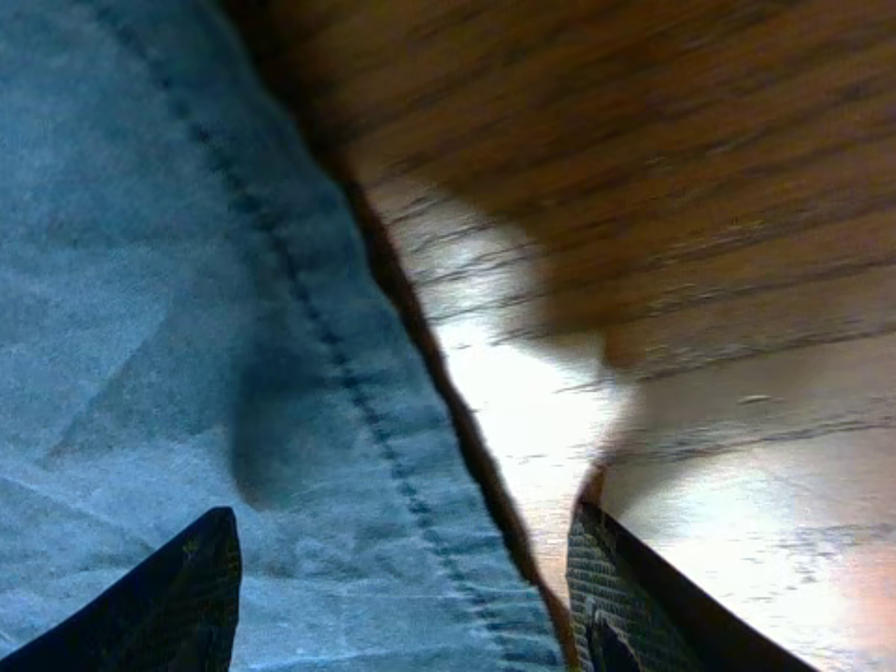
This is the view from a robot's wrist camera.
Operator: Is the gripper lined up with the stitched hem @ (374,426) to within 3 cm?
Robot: Yes.
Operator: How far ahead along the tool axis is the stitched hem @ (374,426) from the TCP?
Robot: About 1.0 cm.
